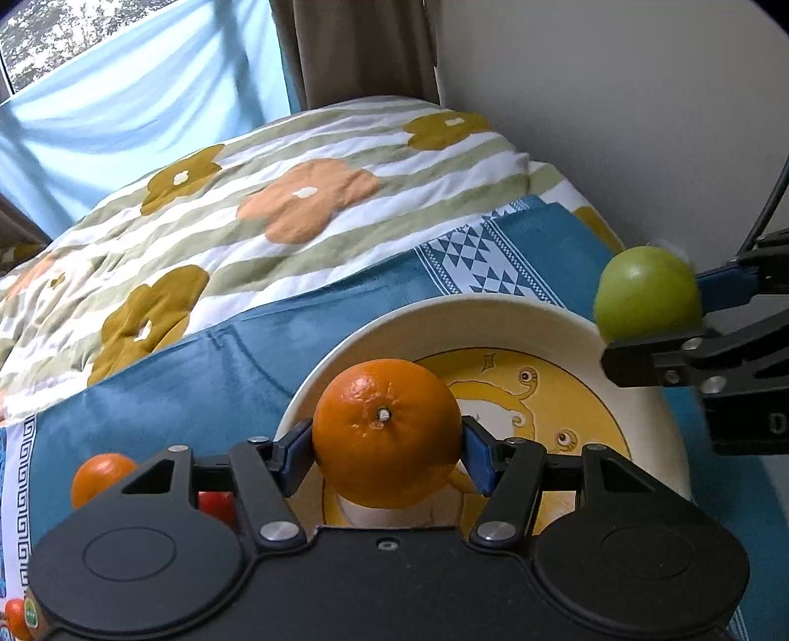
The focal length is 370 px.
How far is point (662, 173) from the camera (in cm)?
52.2
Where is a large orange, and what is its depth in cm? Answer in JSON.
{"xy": [387, 437], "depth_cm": 11.9}
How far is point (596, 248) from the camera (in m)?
0.249
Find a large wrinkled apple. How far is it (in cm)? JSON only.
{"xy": [647, 292], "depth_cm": 10.6}
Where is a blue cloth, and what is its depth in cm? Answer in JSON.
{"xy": [193, 76], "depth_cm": 92.4}
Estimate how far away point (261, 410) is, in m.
0.211
